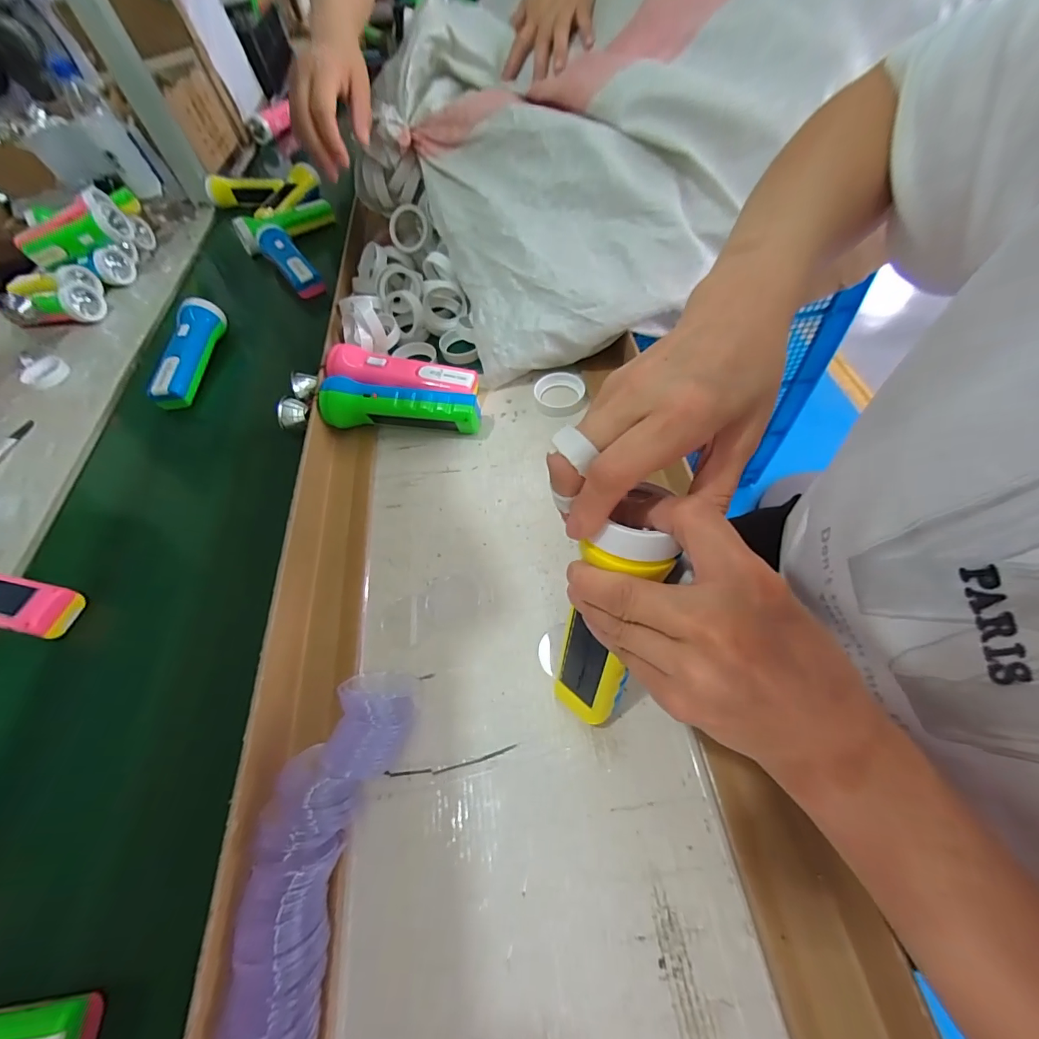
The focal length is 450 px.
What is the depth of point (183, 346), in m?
0.56
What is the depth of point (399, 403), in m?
0.44
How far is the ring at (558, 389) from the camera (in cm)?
48.8
